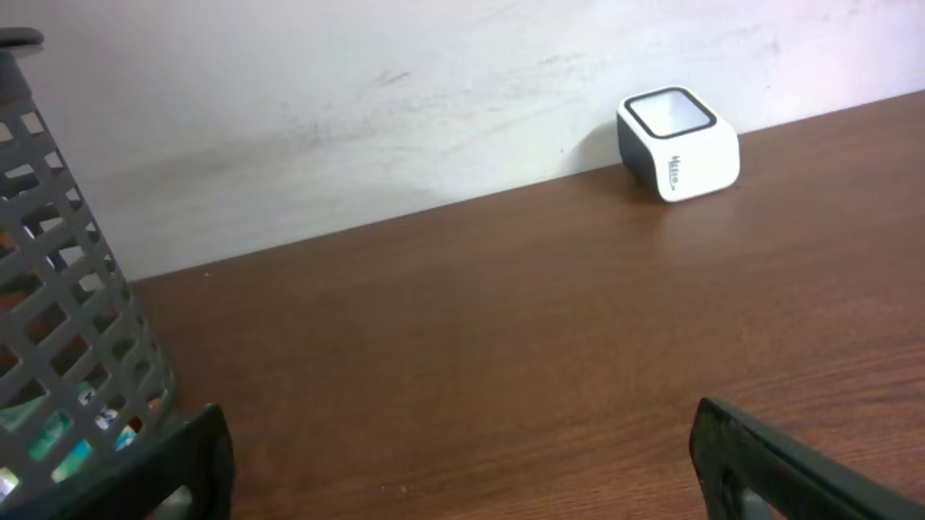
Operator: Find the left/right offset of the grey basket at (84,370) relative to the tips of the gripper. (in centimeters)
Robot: 21.8 cm left
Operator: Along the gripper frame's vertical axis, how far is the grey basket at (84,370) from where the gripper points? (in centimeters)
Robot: 10.1 cm down
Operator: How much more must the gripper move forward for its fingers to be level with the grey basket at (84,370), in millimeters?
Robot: 140 mm
